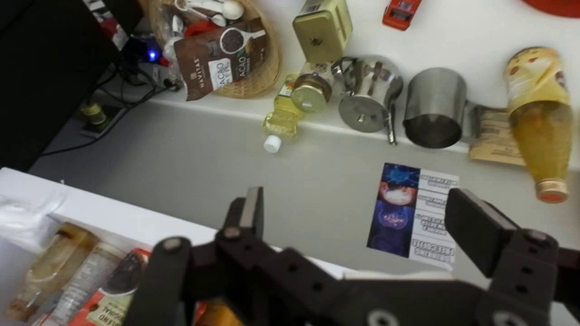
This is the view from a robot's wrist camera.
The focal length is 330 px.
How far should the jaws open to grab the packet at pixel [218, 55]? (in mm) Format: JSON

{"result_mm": 107}

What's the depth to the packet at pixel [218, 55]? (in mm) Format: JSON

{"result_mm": 640}

